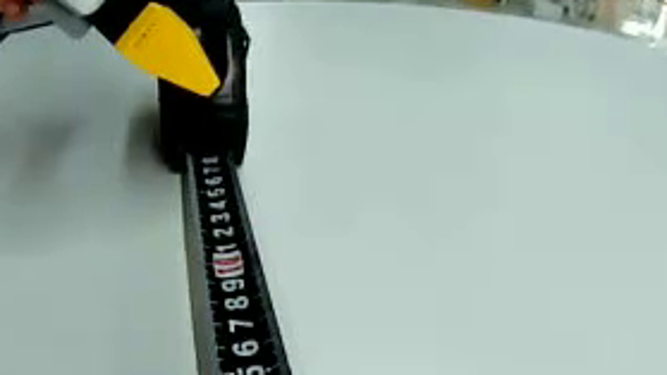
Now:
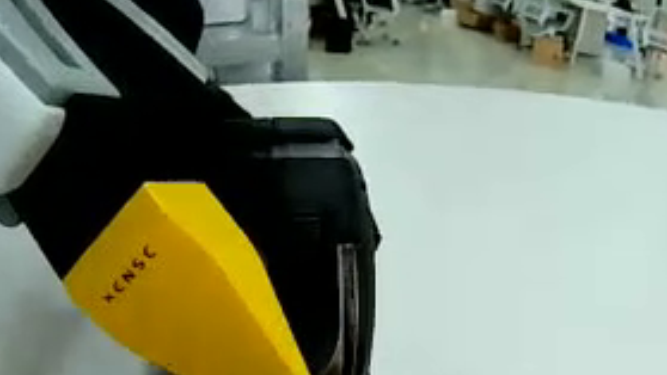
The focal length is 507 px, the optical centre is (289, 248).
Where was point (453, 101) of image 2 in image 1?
[343, 11]
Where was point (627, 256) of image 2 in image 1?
[449, 91]
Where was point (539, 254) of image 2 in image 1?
[378, 86]
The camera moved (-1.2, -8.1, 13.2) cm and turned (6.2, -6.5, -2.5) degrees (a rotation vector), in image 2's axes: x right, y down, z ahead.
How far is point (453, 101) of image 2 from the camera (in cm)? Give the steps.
Match in image 1: (343, 11)
Lens distortion: too large to triangulate
Depth by eye ~ 44.1 cm
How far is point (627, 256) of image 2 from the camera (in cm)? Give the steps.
Match in image 1: (449, 91)
Lens distortion: too large to triangulate
Depth by eye ~ 22.9 cm
